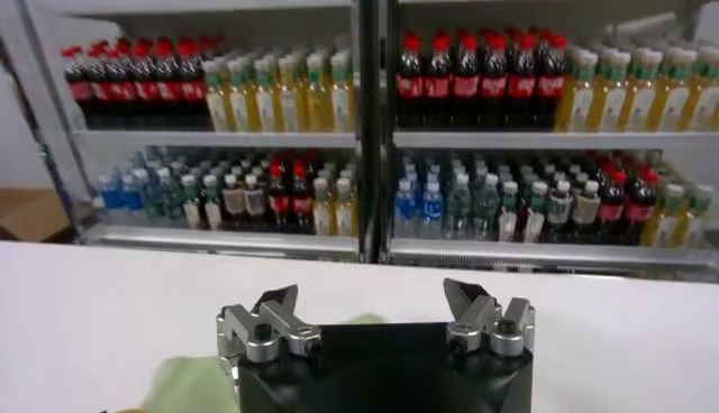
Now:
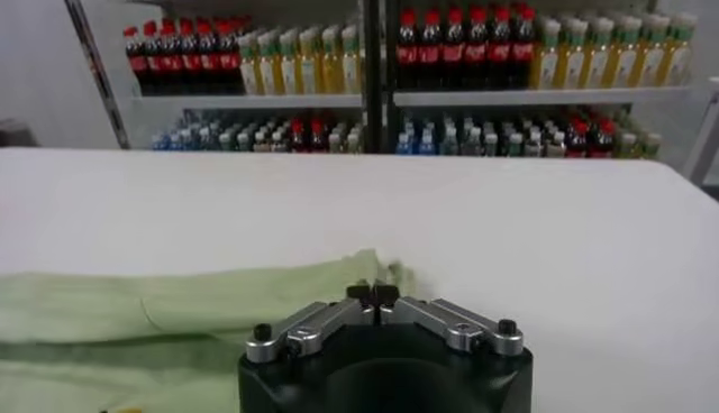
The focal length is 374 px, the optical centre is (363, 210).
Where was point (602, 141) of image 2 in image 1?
[643, 194]
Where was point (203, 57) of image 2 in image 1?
[161, 85]
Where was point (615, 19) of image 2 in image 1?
[661, 50]
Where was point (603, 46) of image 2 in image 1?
[649, 82]
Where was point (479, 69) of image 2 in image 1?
[497, 105]
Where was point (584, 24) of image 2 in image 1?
[626, 55]
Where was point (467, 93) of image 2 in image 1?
[484, 135]
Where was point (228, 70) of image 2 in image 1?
[192, 101]
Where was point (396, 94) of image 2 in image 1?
[396, 134]
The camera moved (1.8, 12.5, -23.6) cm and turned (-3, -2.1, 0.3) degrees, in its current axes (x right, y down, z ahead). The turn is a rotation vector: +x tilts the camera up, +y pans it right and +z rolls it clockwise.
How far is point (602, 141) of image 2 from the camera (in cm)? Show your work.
Same point in image 1: (643, 194)
Lens distortion: small
Corrected for the turn = (643, 194) rotated by (3, 2.1, -0.3) degrees = (666, 172)
Shift in x = 666 - 602 = 64 px
Pixels from centre = 666 - 363 = 303 px
Depth = (focal length * move right - pixels from centre * move ahead) / shift = (374 * 1.8 - 303 * (-23.6)) / 64 = (673.2 - (-7150.8)) / 64 = 7824 / 64 = 122.2 cm
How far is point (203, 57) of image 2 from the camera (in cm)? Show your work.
Same point in image 1: (161, 85)
Lens distortion: small
Corrected for the turn = (161, 85) rotated by (3, 2.1, -0.3) degrees = (174, 66)
Shift in x = 174 - 203 = -29 px
Pixels from centre = 174 - 363 = -189 px
Depth = (focal length * move right - pixels from centre * move ahead) / shift = (374 * 1.8 - (-189) * (-23.6)) / (-29) = (673.2 - 4460.4) / (-29) = -3787.2 / (-29) = 130.6 cm
